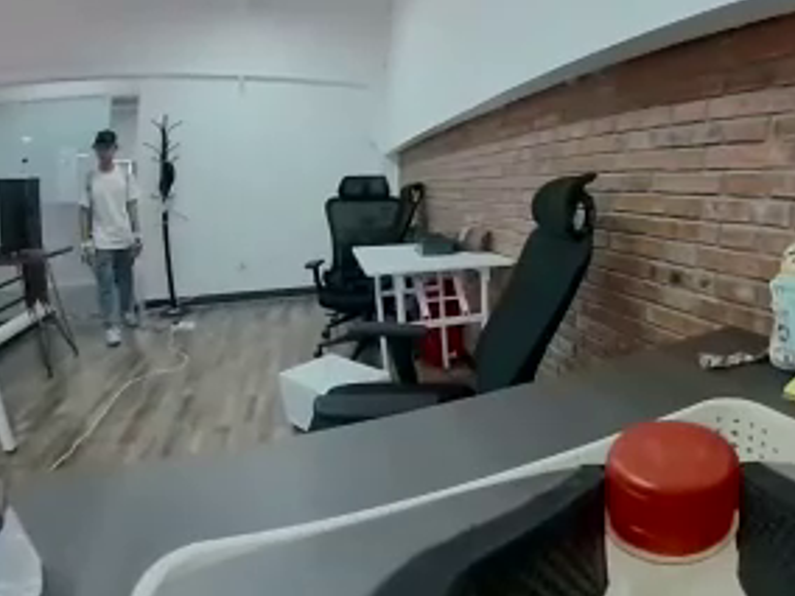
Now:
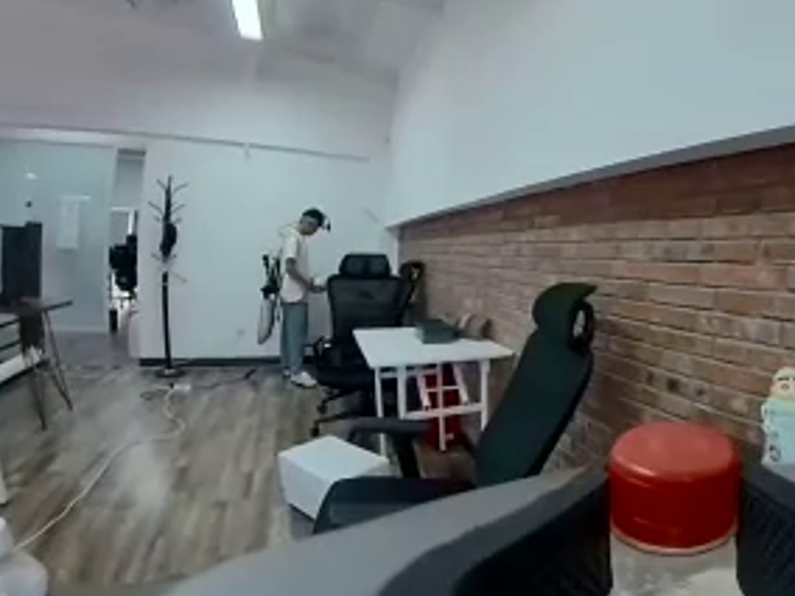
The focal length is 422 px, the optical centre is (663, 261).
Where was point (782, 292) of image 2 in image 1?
[793, 169]
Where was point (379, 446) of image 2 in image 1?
[380, 360]
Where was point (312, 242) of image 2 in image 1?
[311, 170]
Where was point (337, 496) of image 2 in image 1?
[330, 398]
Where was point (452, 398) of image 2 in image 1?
[452, 308]
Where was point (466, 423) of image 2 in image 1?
[466, 336]
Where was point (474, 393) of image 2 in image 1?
[474, 303]
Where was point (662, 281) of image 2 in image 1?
[666, 169]
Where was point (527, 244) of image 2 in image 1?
[527, 149]
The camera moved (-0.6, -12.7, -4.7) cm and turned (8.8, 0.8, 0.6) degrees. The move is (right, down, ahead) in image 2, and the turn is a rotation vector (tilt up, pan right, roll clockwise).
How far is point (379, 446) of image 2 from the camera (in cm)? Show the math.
Same point in image 1: (380, 360)
Lens distortion: too large to triangulate
Estimated depth ≈ 216.9 cm
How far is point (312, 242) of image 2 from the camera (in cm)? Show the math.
Same point in image 1: (311, 170)
Lens distortion: too large to triangulate
Estimated depth ≈ 352.2 cm
